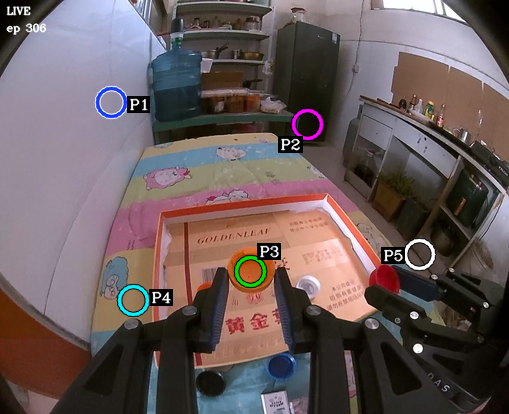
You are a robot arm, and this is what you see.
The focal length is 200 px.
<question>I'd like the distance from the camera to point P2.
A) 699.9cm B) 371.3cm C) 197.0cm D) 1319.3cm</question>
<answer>C)</answer>
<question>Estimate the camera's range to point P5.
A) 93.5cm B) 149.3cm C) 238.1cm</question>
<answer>A)</answer>
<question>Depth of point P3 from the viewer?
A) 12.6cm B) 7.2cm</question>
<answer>A)</answer>
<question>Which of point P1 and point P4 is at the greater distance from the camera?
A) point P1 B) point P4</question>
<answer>A)</answer>
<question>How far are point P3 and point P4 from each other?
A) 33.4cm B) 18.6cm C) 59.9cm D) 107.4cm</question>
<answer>B)</answer>
